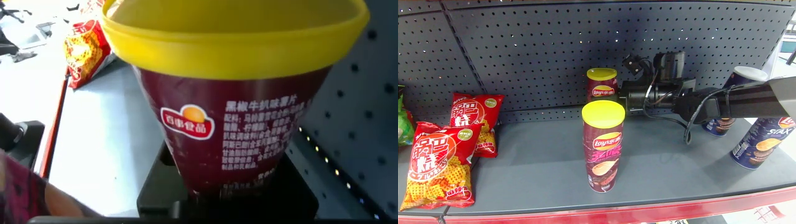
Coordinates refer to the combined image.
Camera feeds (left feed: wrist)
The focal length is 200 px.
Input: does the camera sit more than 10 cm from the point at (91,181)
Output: yes
